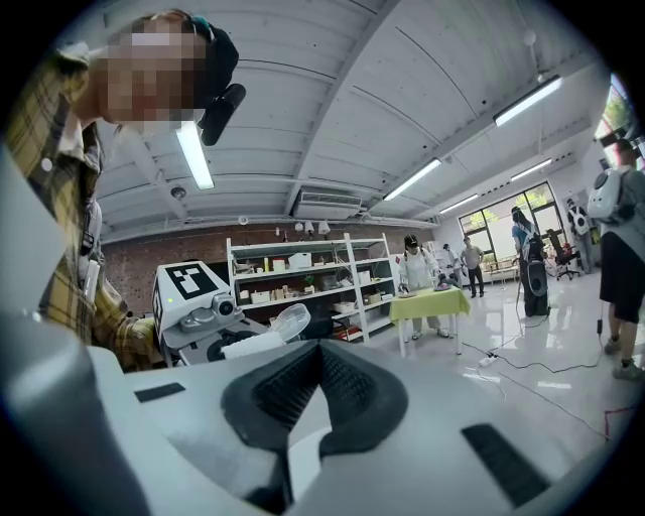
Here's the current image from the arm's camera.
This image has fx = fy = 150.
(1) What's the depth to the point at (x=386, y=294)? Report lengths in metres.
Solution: 2.95
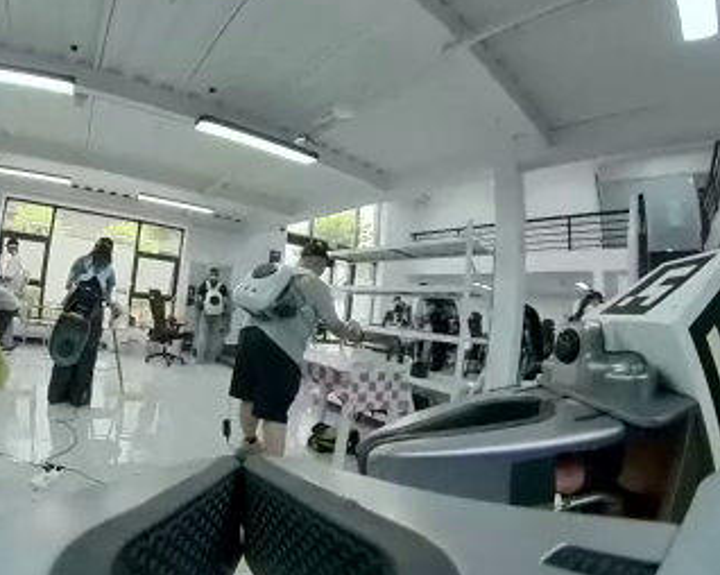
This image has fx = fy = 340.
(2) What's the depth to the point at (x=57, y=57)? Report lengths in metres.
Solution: 1.64
